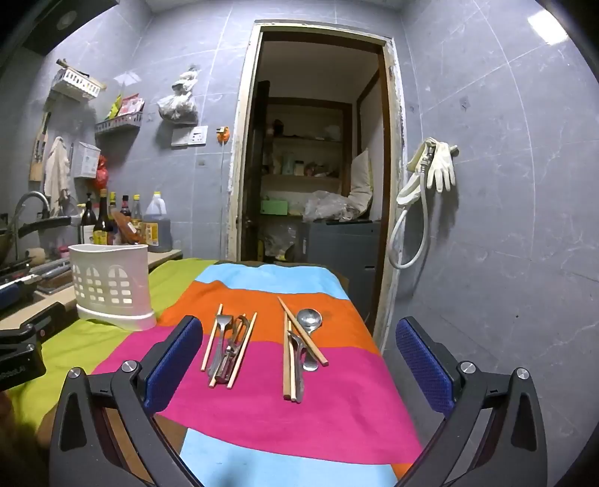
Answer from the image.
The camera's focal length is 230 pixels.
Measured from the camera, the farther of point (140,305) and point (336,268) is point (336,268).
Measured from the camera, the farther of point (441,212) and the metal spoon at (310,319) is point (441,212).
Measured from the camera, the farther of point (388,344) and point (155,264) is point (388,344).
